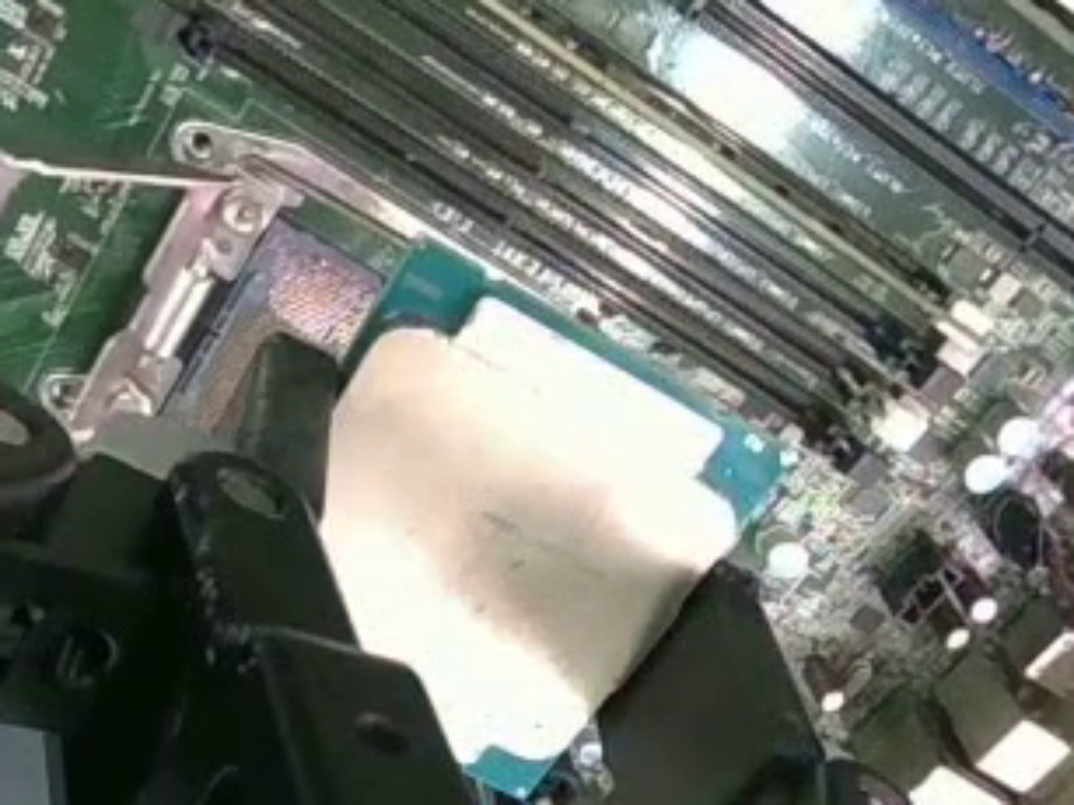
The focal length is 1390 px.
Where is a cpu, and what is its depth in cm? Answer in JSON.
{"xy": [523, 530], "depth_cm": 14.2}
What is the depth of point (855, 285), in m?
0.257
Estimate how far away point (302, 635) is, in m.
0.093
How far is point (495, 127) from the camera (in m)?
0.244
